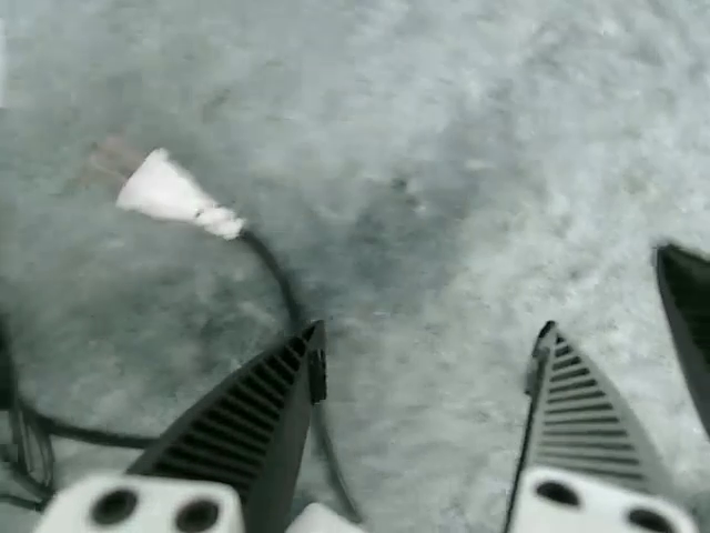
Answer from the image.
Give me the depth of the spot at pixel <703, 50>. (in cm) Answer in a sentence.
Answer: The camera sees the spot at pixel <703, 50> at a depth of 16.6 cm.
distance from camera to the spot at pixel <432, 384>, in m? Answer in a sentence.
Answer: The spot at pixel <432, 384> has a depth from the camera of 0.197 m.
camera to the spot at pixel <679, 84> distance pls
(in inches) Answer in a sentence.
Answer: The depth of the spot at pixel <679, 84> is 6.6 in.
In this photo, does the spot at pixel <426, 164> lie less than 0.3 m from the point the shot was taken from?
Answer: Yes
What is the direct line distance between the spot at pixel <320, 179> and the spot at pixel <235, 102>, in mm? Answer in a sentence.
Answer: The spot at pixel <320, 179> and the spot at pixel <235, 102> are 39 mm apart.
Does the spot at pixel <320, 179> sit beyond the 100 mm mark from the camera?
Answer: Yes
